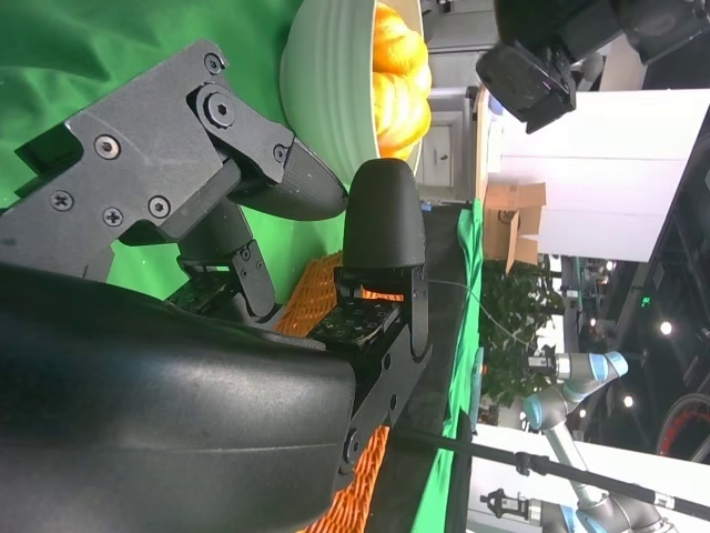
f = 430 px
- From this vantage point, how far off is point [497, 356] (millimetres)? Tell me briefly.
- About 3976 millimeters.
- From this vantage point, how far off is point [98, 328] (millimetres)? Tell me briefly.
- About 64 millimeters.
- From this vantage point, how far off is point [226, 181] (millimetres)? Tell me briefly.
- About 107 millimeters.
- From this vantage point, how far off is point [541, 211] (millimetres)? Tell me briefly.
- About 2324 millimeters.
- From this vantage point, how far off is point [518, 88] (millimetres)? Tell me briefly.
- About 230 millimeters.
- From this vantage point, how far off is point [85, 370] (millimetres)? Tell me briefly.
- About 60 millimeters.
- Is point [468, 289] less than 700 millimeters away from where the picture was taken?
- no
